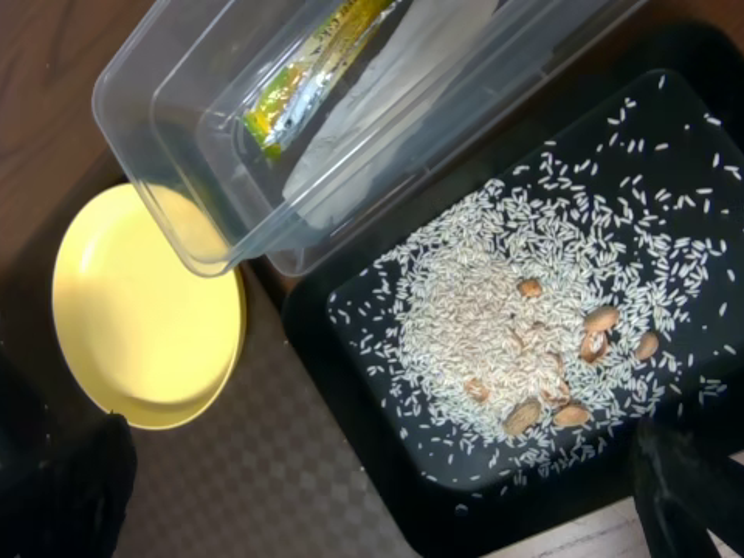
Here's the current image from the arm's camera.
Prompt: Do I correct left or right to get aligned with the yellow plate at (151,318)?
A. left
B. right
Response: A. left

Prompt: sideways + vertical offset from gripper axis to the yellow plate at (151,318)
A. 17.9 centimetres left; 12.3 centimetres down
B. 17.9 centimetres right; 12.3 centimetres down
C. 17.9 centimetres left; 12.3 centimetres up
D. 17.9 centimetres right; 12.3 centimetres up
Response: A. 17.9 centimetres left; 12.3 centimetres down

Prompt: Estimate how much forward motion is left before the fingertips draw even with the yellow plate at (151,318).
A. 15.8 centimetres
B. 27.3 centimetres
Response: B. 27.3 centimetres

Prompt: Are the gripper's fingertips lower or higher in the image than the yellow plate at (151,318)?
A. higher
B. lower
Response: B. lower

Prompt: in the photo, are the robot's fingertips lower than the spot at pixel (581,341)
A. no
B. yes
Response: B. yes

